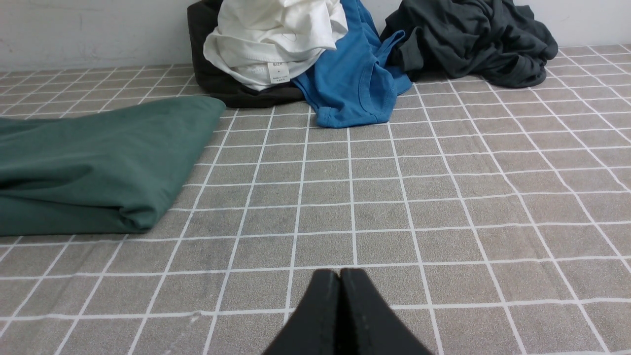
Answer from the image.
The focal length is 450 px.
how about the surface at [72, 112], is it farther than 30 centimetres from the camera
(Y/N)
Y
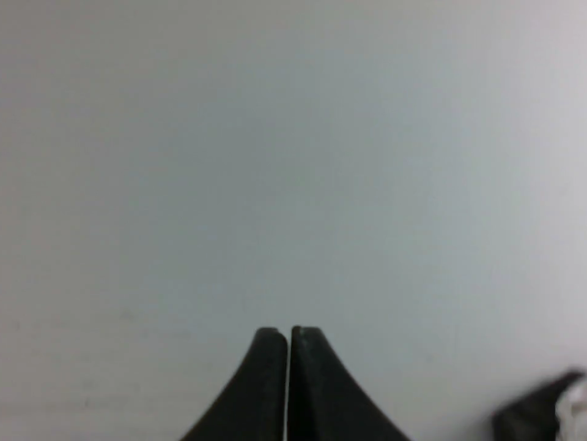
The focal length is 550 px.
how about the surface at [542, 93], is it farther than 90 centimetres from the camera
(Y/N)
N
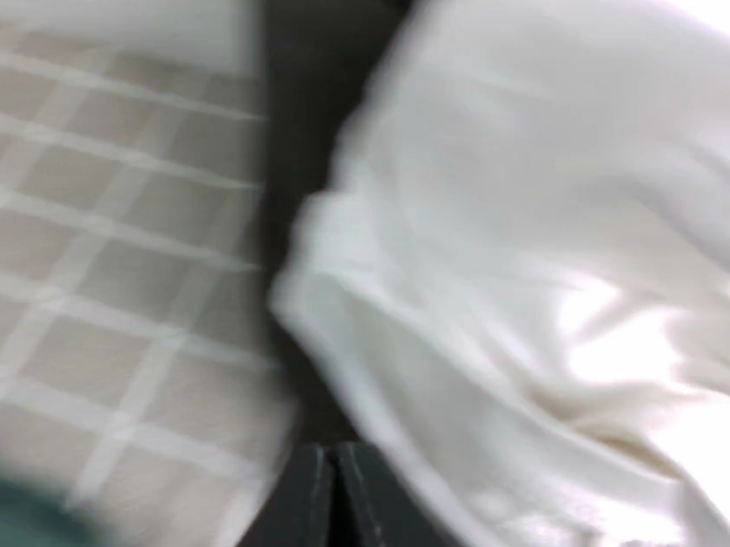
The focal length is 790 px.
how about the surface at [145, 394], is it farther than 66 centimetres from the camera
(Y/N)
N
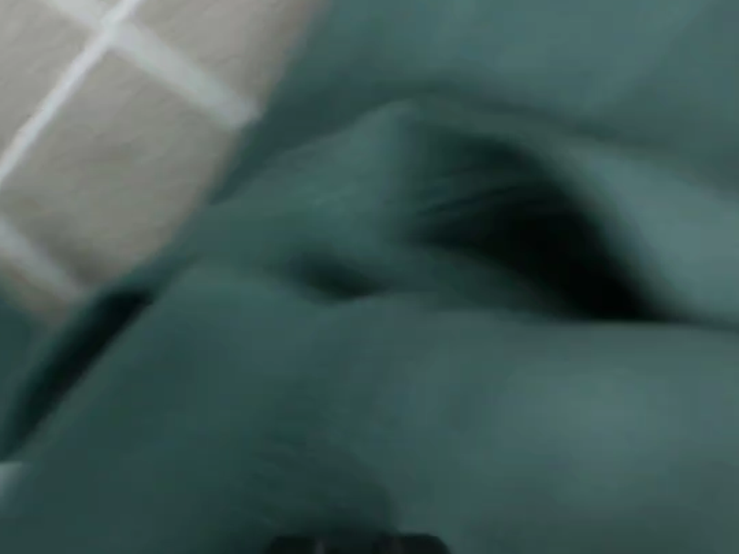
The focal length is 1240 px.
how about the surface at [121, 136], is it farther than 9.8 centimetres from the camera
(Y/N)
Y
